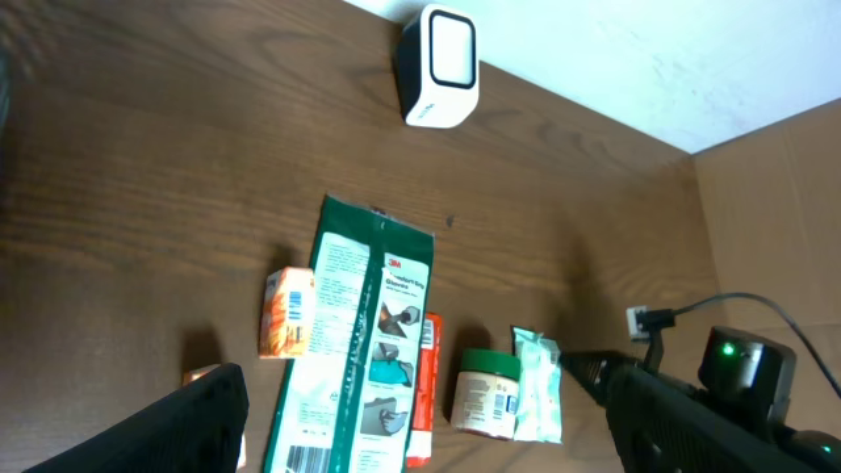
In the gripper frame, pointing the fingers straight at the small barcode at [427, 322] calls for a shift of 0.5 centimeters to the right and 22.3 centimeters down.
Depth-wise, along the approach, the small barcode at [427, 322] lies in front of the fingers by 31.6 centimeters.
